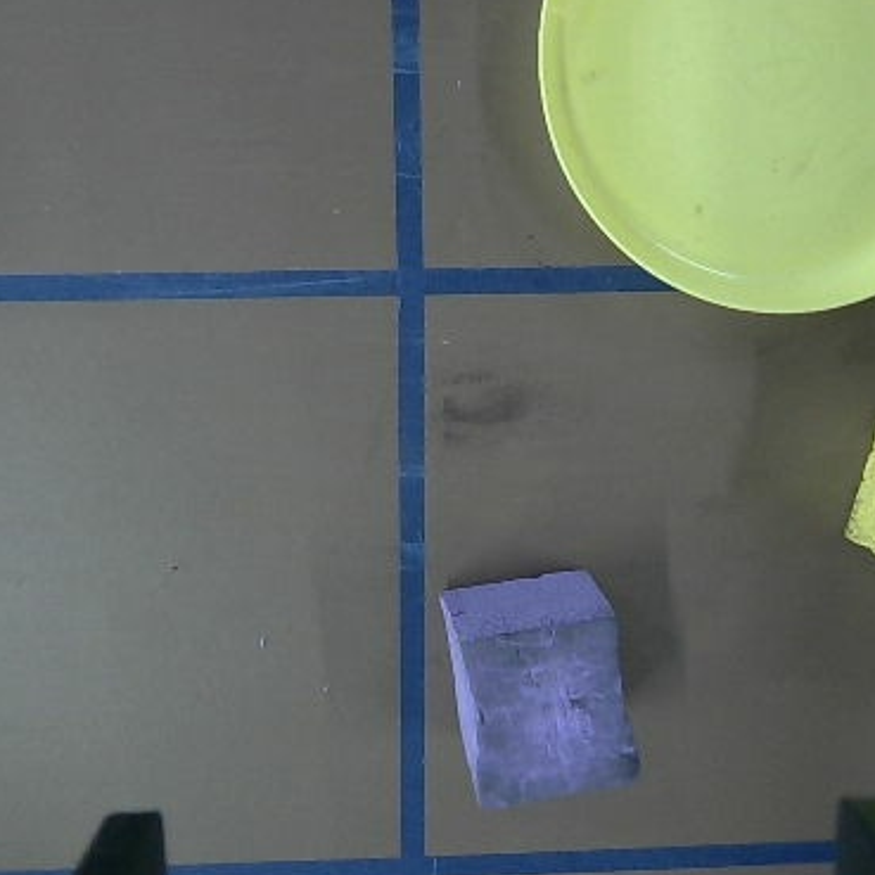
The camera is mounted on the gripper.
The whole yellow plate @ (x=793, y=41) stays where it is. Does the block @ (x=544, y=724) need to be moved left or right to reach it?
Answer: right
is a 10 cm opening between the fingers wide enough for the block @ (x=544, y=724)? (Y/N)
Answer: Y
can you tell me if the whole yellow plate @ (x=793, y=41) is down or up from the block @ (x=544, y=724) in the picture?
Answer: up
